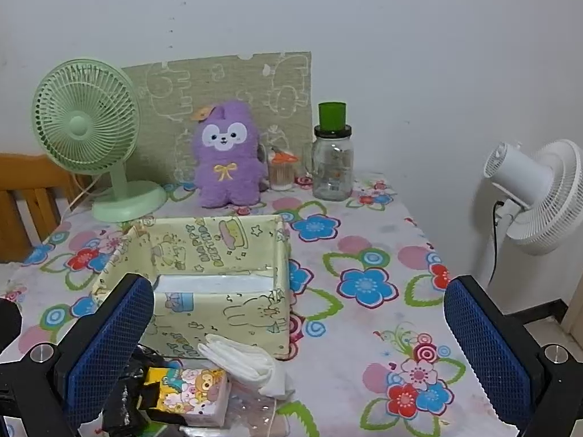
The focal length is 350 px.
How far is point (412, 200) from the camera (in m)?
0.861
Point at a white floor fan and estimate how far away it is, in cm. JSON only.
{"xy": [550, 186], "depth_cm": 64.3}
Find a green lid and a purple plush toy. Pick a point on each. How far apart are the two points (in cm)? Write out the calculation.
Green lid: pixel (330, 112), depth ≈ 63.6 cm
Purple plush toy: pixel (226, 140), depth ≈ 67.8 cm
Difference in the image plane ≈ 20.5 cm
Depth difference = 67.8 - 63.6 = 4.2 cm
Total distance = √(difference in the image plane² + depth difference²) = √(20.5² + 4.2²) = 20.9 cm
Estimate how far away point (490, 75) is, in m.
0.752
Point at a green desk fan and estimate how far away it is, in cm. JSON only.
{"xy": [86, 106], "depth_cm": 50.7}
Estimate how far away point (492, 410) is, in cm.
24.4
